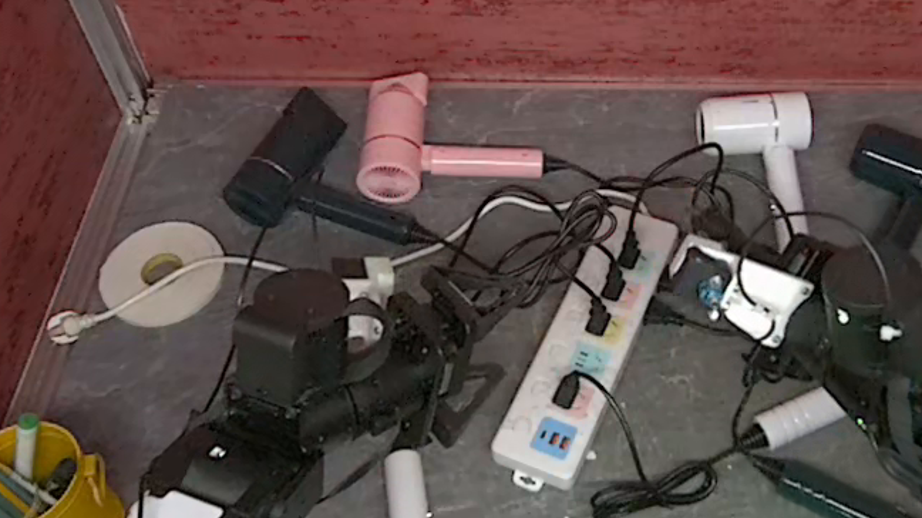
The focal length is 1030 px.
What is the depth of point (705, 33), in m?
1.20
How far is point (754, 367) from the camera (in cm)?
71.8
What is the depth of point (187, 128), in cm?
120.1
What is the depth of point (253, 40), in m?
1.21
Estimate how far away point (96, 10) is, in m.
1.15
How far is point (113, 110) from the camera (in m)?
1.25
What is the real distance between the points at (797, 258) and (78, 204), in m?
0.85
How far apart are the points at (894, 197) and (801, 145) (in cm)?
11.3
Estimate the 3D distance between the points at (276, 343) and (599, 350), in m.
0.43
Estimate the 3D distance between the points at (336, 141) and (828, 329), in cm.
69.9
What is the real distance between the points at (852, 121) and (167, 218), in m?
0.78
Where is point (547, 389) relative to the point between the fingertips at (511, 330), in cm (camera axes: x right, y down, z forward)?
2.2, 7.6, 15.8
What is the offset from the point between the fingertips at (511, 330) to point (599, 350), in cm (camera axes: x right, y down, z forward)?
7.1, 4.5, 18.8
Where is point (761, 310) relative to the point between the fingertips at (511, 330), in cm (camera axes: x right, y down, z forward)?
17.3, -2.9, -11.1
